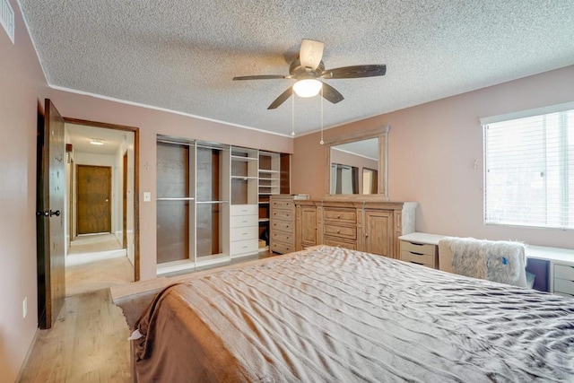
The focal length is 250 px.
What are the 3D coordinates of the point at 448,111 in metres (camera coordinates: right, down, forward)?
(1.97, -0.97, 3.01)

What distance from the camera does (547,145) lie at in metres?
2.38

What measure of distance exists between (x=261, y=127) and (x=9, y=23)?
3290mm

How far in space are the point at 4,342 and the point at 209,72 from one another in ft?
7.92

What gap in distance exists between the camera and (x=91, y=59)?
7.27ft

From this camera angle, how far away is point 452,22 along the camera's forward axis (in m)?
1.72

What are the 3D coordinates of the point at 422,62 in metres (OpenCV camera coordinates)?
(1.23, -1.17, 2.24)

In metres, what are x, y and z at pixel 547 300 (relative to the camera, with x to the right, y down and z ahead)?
(1.26, 0.52, 1.20)

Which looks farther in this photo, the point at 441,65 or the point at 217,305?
the point at 441,65

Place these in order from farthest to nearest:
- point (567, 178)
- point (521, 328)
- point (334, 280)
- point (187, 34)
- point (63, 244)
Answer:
point (63, 244)
point (567, 178)
point (187, 34)
point (334, 280)
point (521, 328)

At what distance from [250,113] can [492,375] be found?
3616 millimetres

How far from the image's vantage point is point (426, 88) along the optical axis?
9.18 ft

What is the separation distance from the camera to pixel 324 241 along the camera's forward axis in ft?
13.0

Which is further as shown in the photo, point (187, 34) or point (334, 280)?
point (187, 34)

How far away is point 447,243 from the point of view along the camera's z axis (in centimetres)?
226

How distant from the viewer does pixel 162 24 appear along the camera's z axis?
176 centimetres

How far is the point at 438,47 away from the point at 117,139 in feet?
18.2

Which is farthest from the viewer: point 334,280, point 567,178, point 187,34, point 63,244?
point 63,244

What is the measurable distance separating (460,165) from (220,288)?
3000mm

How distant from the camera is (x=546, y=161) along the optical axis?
2.38 m

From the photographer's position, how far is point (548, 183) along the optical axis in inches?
93.5

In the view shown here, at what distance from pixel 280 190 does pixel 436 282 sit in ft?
13.3

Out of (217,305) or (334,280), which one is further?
(334,280)
